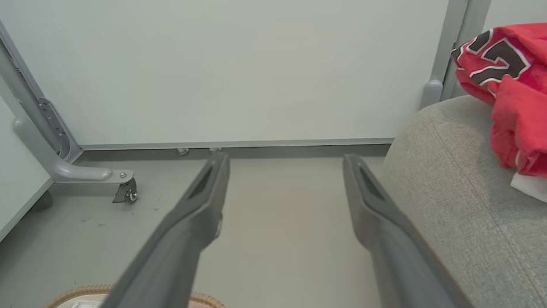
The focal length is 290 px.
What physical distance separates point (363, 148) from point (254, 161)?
1.037ft

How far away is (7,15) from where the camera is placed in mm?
595

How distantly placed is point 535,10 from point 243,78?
60.1cm

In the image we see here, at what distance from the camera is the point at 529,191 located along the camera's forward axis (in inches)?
9.16

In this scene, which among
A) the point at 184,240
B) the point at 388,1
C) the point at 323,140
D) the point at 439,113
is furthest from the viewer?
the point at 323,140

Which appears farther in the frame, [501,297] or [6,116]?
[6,116]

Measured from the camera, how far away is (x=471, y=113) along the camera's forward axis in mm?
332

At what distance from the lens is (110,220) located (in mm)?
709

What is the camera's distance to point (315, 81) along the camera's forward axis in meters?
0.645

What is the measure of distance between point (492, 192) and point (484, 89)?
11.0 centimetres

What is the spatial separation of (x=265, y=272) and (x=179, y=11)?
55.4 centimetres

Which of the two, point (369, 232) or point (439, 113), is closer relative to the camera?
point (369, 232)

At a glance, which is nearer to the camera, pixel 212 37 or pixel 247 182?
pixel 212 37

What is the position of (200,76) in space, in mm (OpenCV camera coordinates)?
(-172, -182, 660)

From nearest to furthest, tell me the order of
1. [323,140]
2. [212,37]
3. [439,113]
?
1. [439,113]
2. [212,37]
3. [323,140]

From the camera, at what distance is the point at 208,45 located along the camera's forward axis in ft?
2.000

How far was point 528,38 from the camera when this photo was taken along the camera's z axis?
0.238 meters

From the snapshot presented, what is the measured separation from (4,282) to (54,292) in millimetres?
139

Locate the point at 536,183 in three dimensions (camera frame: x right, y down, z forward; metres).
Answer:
(0.218, 0.025, 0.230)

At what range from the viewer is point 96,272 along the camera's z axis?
0.606 meters

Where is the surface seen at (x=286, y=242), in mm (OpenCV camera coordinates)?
(29, 188, 617)

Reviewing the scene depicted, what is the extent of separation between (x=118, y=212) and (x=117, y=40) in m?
0.418

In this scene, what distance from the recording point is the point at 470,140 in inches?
11.91
